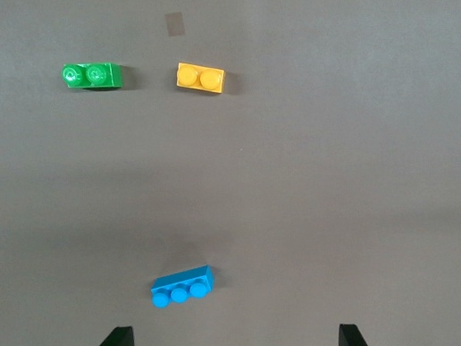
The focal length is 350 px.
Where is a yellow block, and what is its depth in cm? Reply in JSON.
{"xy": [192, 76], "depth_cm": 47.1}
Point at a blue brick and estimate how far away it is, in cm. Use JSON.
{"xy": [179, 286], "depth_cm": 55.6}
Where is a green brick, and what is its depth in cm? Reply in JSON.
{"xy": [93, 75], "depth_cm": 45.6}
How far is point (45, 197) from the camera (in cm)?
55.2
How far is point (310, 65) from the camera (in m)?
0.52
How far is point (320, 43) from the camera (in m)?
0.51
